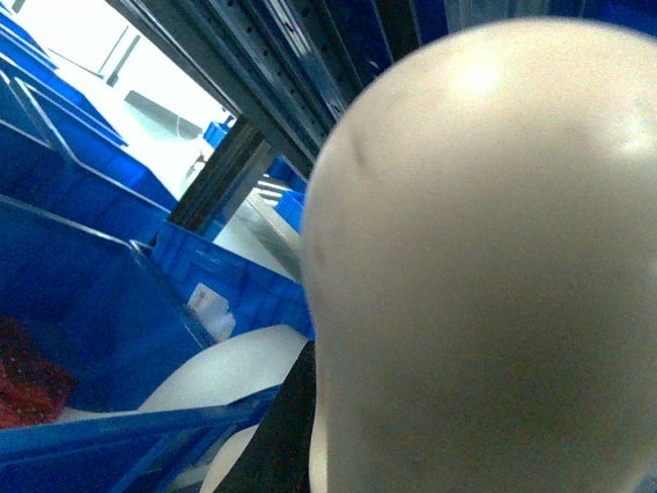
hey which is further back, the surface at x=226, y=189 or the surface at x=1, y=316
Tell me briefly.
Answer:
The surface at x=226, y=189, I'd say.
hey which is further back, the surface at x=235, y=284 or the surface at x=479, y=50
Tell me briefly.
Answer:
The surface at x=235, y=284, I'd say.
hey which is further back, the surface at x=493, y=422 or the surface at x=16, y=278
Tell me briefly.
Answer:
The surface at x=16, y=278, I'd say.
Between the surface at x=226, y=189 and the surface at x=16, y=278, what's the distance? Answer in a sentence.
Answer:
It comes to 38.1 cm.
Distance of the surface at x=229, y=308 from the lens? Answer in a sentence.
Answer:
Its depth is about 70.1 cm.
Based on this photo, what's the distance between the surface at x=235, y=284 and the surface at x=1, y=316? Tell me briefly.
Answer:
Best guess: 30.0 cm.
